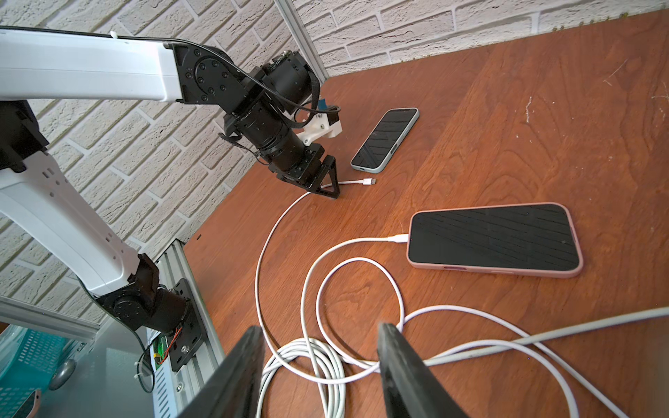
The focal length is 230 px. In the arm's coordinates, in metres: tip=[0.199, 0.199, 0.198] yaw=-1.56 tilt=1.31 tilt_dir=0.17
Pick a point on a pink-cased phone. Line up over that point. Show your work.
Pink-cased phone: pixel (492, 235)
Where the gripper would land: (430, 407)
Offset right in the image: about 0.107 m
Offset up in the image: about 0.132 m
Image right, in the arm's axes = (cos(yaw), sin(yaw)) = (cos(-1.56), sin(-1.56)) = (0.011, -1.000)
Image up, in the arm's axes = (-sin(yaw), cos(yaw)) = (1.000, 0.011)
Move = offset right * image right + offset up * image up = 0.107 * (0.011, -1.000) + 0.132 * (1.000, 0.011) = (0.133, -0.106) m
Target = tip + move = (0.199, 0.199) + (0.133, -0.106) = (0.332, 0.093) m
Length of the move = sqrt(0.133^2 + (-0.106)^2) = 0.170 m
Already lined up (within 0.02 m)? 0.170 >= 0.02, so no
